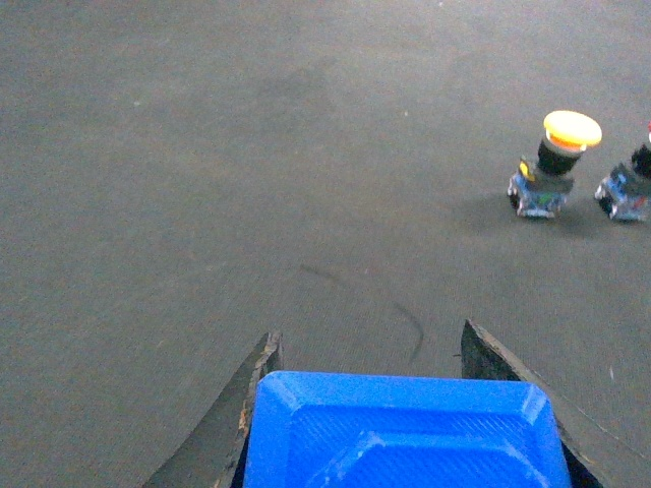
* **the point at (x=408, y=270) depth:** 11.4 inches
* **nearer item, the yellow button located at (x=549, y=164) vs the point at (x=79, y=380):** the point at (x=79, y=380)
* **the point at (x=114, y=167) z distance from camera:** 13.9 inches
* **sensor-to-point at (x=90, y=434) distance:** 8.0 inches
* **direct distance the point at (x=515, y=153)–the yellow button located at (x=549, y=164):** 4.3 inches
